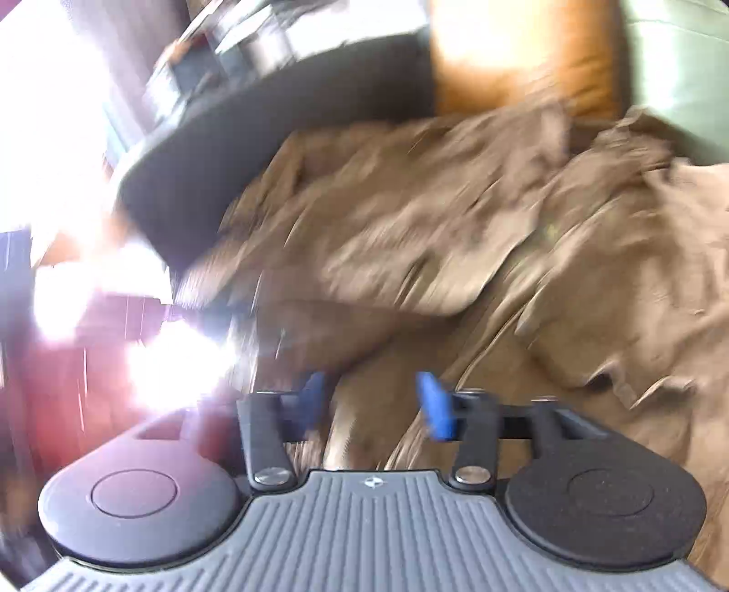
### For point column 579, row 392 and point column 233, row 425, which is farther from the camera? Answer in a sentence.
Depth comparison of point column 579, row 392 and point column 233, row 425: the farther is point column 579, row 392.

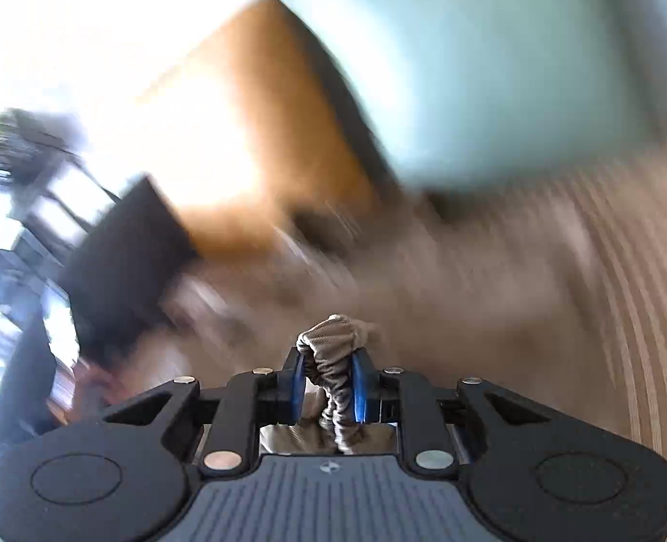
### For point column 322, row 11 and point column 468, row 17, which is farther from the camera? Answer in a sentence.
Depth comparison of point column 322, row 11 and point column 468, row 17: the farther is point column 322, row 11.

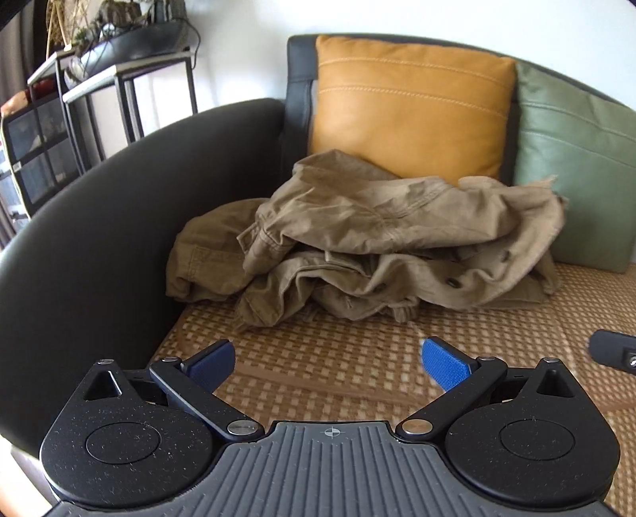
### For point column 255, row 84 and point column 142, row 184, which is farther from the camera? Answer in a sentence.
Depth comparison of point column 255, row 84 and point column 142, row 184: the farther is point column 255, row 84.

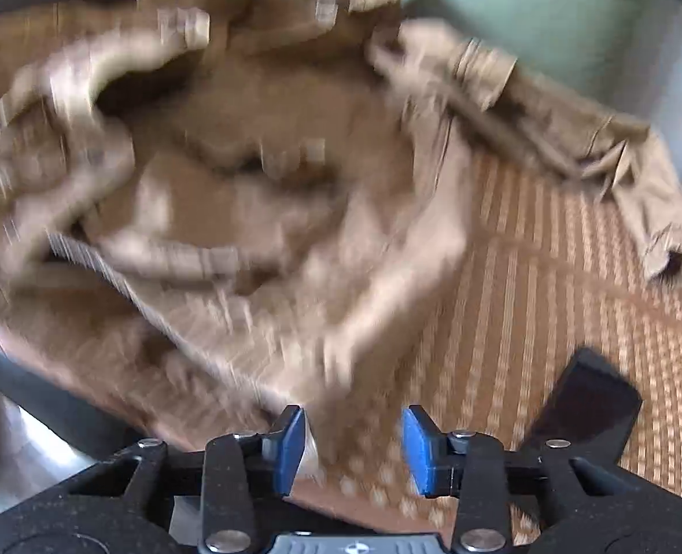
### For point column 224, row 518 and point column 448, row 122, which is farther from the camera? Answer in a sentence.
Depth comparison of point column 224, row 518 and point column 448, row 122: the farther is point column 448, row 122.

